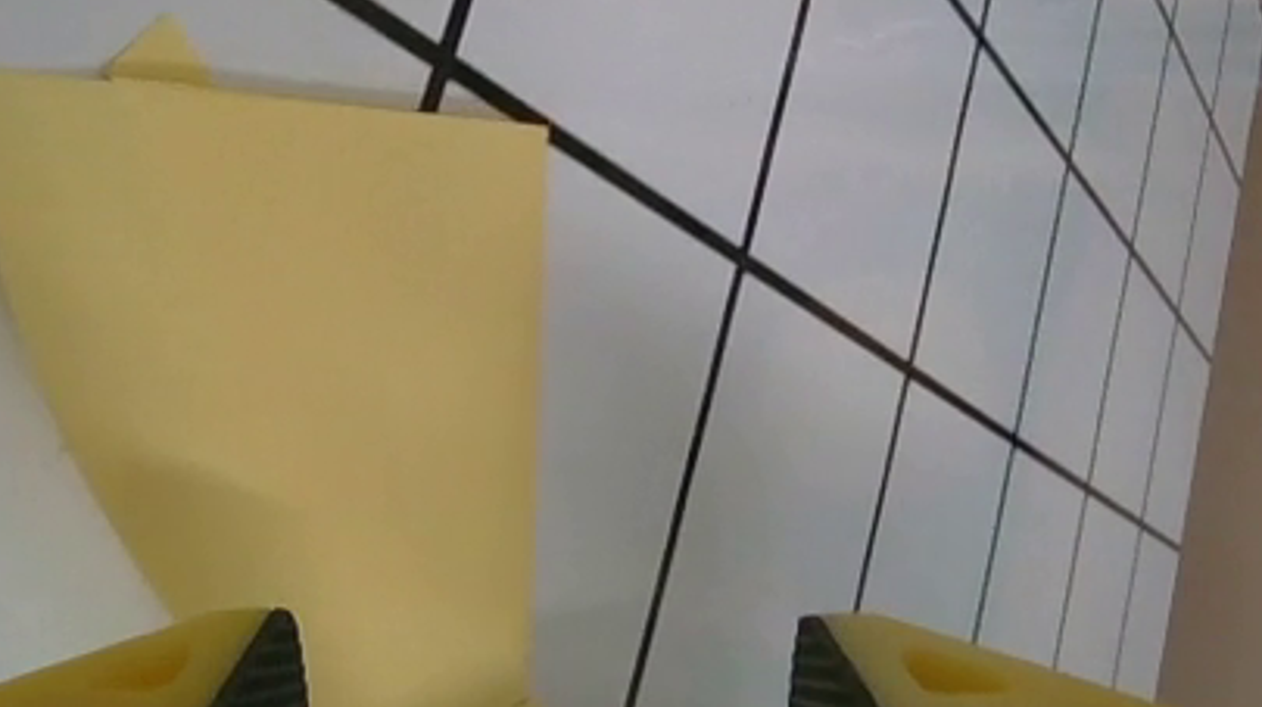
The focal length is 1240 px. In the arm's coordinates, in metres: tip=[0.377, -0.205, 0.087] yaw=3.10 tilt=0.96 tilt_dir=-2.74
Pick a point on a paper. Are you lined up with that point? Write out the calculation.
Paper: at (275, 297)
Going straight down, the gripper lands at: (20, 475)
Error right in the image ≈ 0.036 m
Error up in the image ≈ 0.016 m
Image right, in the arm's axes = (cos(yaw), sin(yaw)) = (cos(3.10), sin(3.10)) = (-0.999, 0.042)
Image up, in the arm's axes = (-sin(yaw), cos(yaw)) = (-0.042, -0.999)
Move = error right × image right + error up × image up = 0.036 × (-0.999, 0.042) + 0.016 × (-0.042, -0.999) = (-0.037, -0.014) m
New position = tip + move = (0.377, -0.205) + (-0.037, -0.014) = (0.340, -0.219) m
Length of the move = √((-0.037)² + (-0.014)²) = 0.040 m
Lined up (within 0.02 m)? 0.040 ≥ 0.02, so no
